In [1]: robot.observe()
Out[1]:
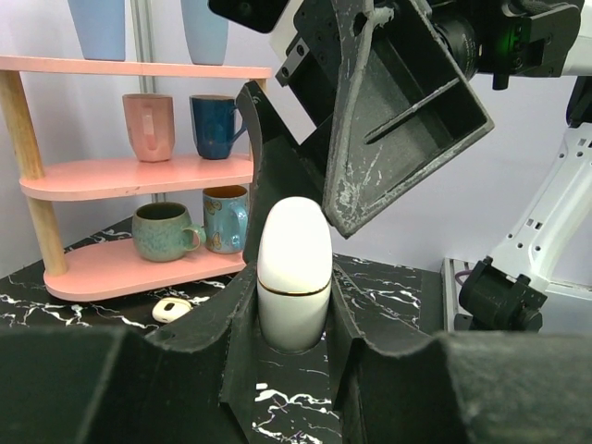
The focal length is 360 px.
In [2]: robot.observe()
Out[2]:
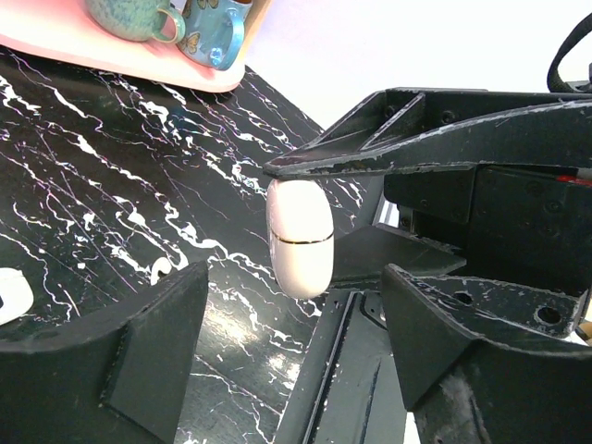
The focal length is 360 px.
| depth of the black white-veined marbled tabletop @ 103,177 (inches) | 16 |
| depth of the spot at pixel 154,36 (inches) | 20 |
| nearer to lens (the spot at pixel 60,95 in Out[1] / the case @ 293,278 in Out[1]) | case @ 293,278 in Out[1] |
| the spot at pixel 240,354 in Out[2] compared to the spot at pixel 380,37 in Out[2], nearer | spot at pixel 240,354 in Out[2] |
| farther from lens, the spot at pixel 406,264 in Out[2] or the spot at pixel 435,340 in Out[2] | spot at pixel 406,264 in Out[2] |
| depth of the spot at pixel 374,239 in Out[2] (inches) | 7 |
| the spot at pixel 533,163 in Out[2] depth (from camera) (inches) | 5 |
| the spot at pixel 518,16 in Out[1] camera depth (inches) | 9 |
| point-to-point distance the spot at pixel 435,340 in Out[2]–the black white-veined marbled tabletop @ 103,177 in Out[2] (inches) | 17 |
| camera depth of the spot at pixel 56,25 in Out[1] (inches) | 25 |
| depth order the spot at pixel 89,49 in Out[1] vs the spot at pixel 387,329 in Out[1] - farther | spot at pixel 89,49 in Out[1] |
